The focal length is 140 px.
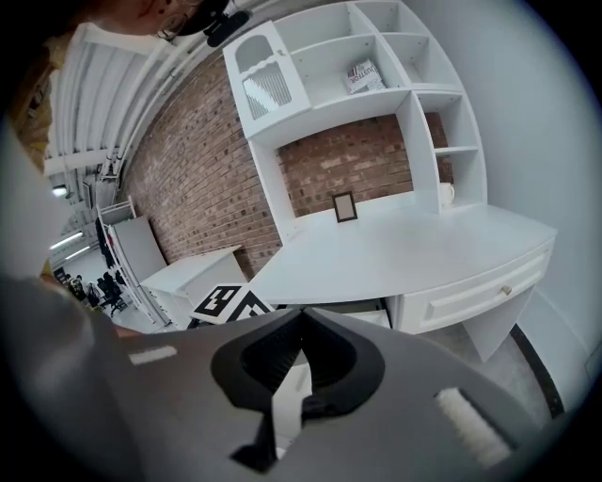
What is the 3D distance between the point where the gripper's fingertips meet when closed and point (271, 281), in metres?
0.29

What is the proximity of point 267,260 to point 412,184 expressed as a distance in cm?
112.1

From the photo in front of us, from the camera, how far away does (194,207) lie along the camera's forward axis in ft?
3.72

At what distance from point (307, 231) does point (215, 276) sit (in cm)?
66.6

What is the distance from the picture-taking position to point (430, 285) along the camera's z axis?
0.20 m

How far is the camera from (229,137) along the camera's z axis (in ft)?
2.73

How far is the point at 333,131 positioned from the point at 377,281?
2.632 ft

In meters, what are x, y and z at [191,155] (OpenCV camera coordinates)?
(-0.967, -0.701, 0.954)

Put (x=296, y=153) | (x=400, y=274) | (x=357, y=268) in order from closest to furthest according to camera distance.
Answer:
(x=400, y=274), (x=357, y=268), (x=296, y=153)

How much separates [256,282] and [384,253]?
0.36 metres

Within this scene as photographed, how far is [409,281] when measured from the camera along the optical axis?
0.22 metres

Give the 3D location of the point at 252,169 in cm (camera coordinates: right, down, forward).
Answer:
(-33.5, -44.8, 88.3)

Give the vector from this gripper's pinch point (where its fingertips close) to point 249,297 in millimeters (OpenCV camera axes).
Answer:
(-54, 19, 45)

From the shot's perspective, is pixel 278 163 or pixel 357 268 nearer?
pixel 357 268

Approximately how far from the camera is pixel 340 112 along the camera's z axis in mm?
480

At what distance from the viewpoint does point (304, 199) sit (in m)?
0.86

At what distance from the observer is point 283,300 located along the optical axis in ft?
0.96

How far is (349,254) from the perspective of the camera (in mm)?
390

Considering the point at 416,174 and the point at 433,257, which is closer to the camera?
the point at 433,257

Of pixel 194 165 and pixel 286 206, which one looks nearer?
pixel 286 206

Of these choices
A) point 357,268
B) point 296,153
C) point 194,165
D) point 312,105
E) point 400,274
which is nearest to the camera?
point 400,274

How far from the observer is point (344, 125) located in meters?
0.65

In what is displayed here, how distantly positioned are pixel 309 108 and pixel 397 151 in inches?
21.29

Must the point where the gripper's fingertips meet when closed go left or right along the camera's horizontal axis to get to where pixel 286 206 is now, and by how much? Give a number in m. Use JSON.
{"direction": "left", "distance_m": 0.077}

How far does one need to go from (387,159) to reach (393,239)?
1.802 ft

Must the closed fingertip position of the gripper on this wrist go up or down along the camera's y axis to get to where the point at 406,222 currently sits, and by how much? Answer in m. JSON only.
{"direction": "up", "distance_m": 0.104}

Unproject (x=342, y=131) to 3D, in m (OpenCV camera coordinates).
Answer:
(0.228, -0.582, 0.668)
